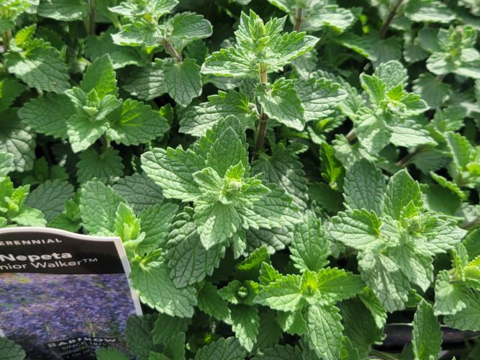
Tell me how far into the scene point (238, 55) sits, measured from the camera. Round it. Say it as you would aloud. thirty-three centimetres
Please tell me the depth of the green stem @ (262, 114) as seen from the camera. Round it. Say it as you would aloud. thirty-four centimetres
The serrated leaf @ (189, 254) — depth? Round it. Say it as you would aloud. thirty-two centimetres
Let me know the depth of point (32, 242). Round it. Say it as you would aloud. thirty centimetres
